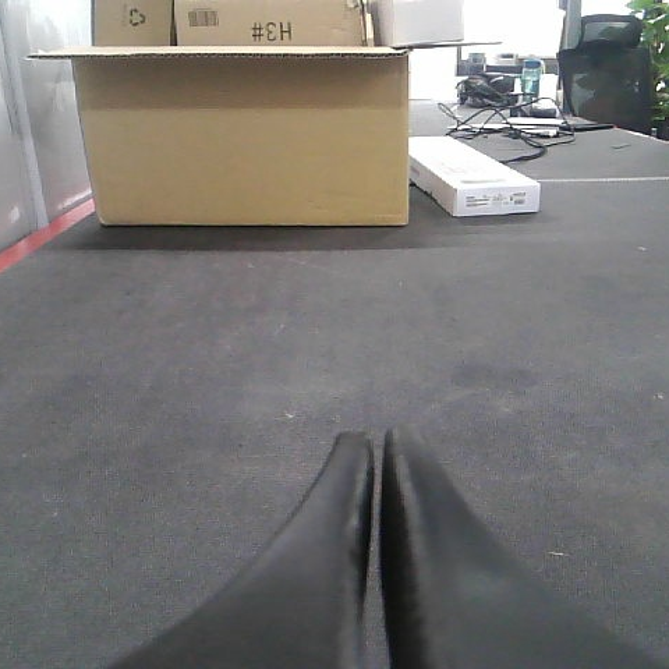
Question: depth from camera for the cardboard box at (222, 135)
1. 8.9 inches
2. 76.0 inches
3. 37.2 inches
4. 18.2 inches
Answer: 3. 37.2 inches

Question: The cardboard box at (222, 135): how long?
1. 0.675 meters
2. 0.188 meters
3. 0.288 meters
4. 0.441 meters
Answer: 4. 0.441 meters

